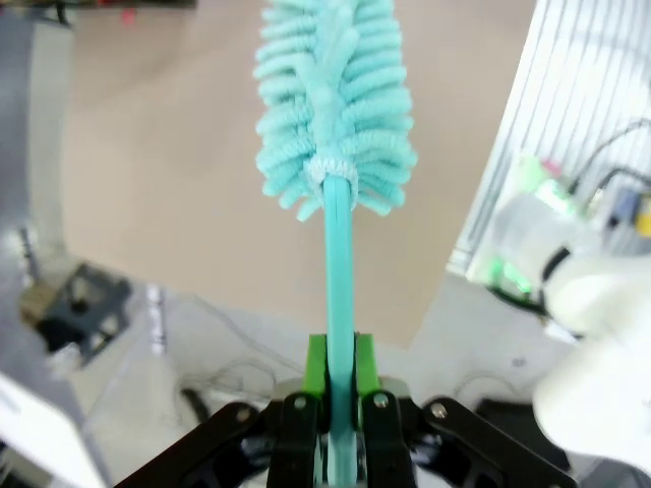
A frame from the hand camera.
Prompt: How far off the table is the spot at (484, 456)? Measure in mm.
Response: 391 millimeters

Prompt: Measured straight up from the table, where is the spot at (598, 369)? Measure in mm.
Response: 224 millimeters

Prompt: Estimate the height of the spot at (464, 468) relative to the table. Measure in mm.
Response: 389 millimeters

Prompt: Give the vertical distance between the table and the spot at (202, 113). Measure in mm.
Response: 0 millimeters

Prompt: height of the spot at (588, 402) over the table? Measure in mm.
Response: 241 millimeters

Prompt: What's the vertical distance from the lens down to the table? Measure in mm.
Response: 441 millimeters

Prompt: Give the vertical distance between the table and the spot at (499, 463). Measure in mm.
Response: 395 millimeters

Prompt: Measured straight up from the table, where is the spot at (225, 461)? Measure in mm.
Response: 390 millimeters

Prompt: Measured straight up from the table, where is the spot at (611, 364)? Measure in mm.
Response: 229 millimeters

